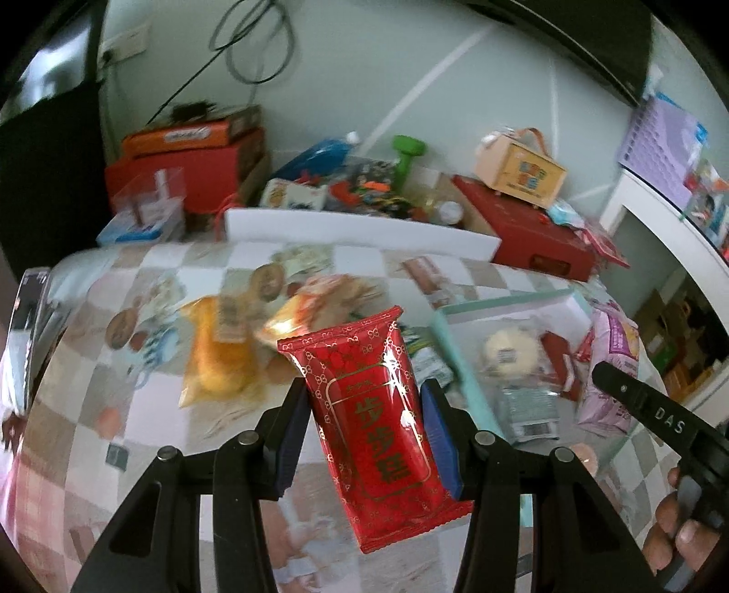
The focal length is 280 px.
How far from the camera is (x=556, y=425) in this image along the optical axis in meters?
0.20

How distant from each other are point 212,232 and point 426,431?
0.51m

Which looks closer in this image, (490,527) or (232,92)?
(490,527)

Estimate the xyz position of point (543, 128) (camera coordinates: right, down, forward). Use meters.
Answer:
(0.471, -0.485, 0.498)

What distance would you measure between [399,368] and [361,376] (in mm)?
16

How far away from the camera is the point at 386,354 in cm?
11.9

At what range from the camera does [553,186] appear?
0.53 meters

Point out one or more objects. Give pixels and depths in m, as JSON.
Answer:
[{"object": "orange packet", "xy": [221, 353], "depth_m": 0.181}, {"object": "red foil snack packet", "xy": [375, 423], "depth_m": 0.110}]

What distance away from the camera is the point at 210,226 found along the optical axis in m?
0.45

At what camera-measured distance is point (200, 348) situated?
18.1 centimetres

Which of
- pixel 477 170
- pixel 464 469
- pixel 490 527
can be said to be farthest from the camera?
pixel 477 170

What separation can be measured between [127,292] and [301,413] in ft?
0.95

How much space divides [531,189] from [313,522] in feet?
2.42

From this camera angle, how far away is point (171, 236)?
37.1cm

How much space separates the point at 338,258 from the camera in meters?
0.33

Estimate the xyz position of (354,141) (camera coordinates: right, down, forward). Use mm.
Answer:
(-17, -334, 472)

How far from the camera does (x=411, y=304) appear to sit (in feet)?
1.01

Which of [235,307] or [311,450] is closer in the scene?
[311,450]
